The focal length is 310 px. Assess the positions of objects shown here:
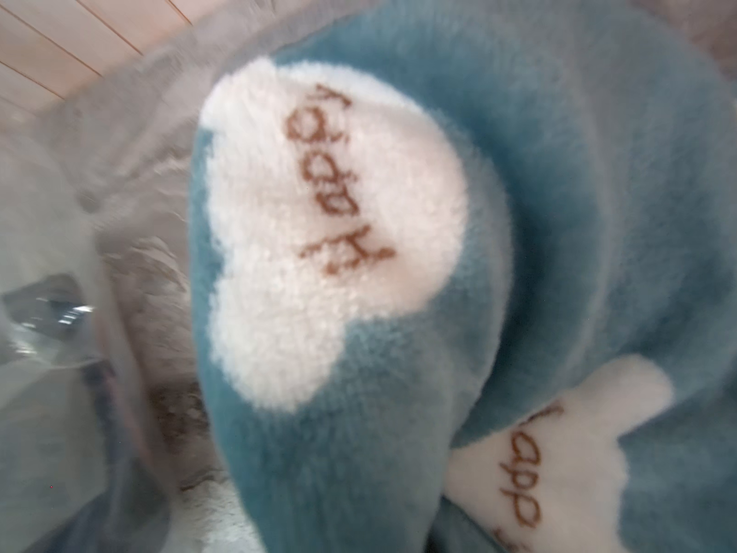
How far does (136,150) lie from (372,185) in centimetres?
32.0

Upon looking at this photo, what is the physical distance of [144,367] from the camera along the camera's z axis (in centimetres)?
24.9

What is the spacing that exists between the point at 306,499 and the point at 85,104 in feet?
1.482

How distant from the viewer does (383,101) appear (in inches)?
2.79

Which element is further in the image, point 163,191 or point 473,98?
point 163,191

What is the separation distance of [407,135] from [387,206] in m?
0.016

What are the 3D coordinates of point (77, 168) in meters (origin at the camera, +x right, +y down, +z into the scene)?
(-0.300, -0.104, 0.322)

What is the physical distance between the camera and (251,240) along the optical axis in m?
0.067

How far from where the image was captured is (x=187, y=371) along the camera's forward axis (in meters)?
0.233

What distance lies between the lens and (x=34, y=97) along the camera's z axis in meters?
0.383

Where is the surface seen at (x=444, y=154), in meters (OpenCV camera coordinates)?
(0.017, -0.026, 0.069)

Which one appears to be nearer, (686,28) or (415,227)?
(415,227)

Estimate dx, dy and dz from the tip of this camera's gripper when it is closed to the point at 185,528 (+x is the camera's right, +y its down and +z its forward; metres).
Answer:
(-0.128, 0.113, 0.121)

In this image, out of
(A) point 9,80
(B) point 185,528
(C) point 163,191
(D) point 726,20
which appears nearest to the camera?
(D) point 726,20

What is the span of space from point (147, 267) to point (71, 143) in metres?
0.197

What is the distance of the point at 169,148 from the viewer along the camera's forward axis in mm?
269

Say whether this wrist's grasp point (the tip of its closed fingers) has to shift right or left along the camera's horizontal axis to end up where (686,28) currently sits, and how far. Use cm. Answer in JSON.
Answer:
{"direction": "right", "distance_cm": 15.0}

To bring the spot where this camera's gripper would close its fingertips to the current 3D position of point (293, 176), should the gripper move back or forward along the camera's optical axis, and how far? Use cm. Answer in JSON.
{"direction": "back", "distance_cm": 2.8}

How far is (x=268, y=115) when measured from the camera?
0.069 meters

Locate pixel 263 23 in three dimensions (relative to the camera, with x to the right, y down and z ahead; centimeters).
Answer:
(-8.5, -19.2, 25.1)

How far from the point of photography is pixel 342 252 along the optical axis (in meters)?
0.067

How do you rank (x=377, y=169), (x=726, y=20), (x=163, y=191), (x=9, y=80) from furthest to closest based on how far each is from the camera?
(x=9, y=80) > (x=163, y=191) > (x=726, y=20) > (x=377, y=169)

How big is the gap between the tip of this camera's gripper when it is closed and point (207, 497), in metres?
0.186

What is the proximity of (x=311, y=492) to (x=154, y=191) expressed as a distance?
0.948 ft

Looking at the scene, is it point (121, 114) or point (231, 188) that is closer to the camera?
point (231, 188)

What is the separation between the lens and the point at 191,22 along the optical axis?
0.988ft
